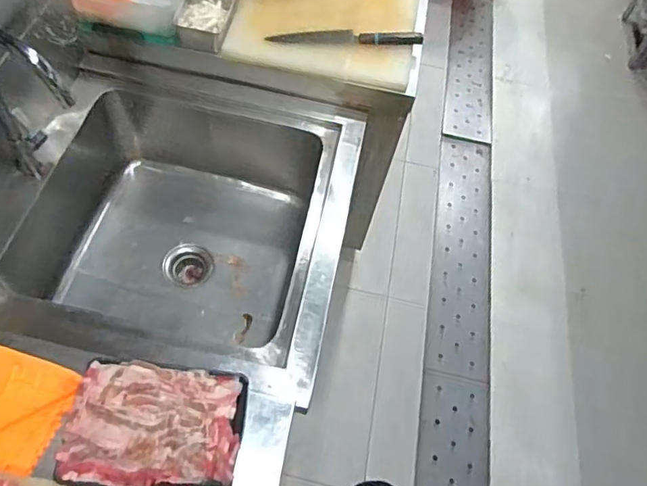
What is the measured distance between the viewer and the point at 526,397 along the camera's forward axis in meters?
1.602

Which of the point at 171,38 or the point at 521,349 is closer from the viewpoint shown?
the point at 171,38

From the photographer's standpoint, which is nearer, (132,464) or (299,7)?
(132,464)

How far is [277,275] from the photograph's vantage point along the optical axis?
115.1cm

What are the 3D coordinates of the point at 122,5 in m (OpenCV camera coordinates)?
(-0.403, -0.477, 1.020)

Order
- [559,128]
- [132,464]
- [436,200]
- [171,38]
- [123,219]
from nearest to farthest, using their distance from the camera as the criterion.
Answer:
[132,464] → [171,38] → [123,219] → [436,200] → [559,128]

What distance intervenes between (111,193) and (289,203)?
0.417 metres

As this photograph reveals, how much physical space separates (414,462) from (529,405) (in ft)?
1.314

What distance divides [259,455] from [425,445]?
2.980ft

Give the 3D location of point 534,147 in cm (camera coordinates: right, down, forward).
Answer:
(83.2, -37.8, 212.8)

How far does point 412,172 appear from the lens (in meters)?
1.919

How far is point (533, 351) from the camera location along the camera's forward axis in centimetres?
166.0

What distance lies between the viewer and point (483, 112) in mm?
2136

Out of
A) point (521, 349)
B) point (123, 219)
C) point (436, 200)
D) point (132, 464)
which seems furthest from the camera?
point (436, 200)

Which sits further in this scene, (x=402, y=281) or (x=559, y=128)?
(x=559, y=128)

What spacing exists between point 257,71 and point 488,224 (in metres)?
1.076

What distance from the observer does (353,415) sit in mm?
1487

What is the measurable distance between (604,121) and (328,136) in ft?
5.748

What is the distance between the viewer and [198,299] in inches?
45.66

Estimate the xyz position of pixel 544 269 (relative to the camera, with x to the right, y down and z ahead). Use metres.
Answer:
(0.712, 0.083, 1.756)

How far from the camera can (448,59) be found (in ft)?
7.406

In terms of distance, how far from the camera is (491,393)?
158.9 centimetres

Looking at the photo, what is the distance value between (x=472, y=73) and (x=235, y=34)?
1.448 metres
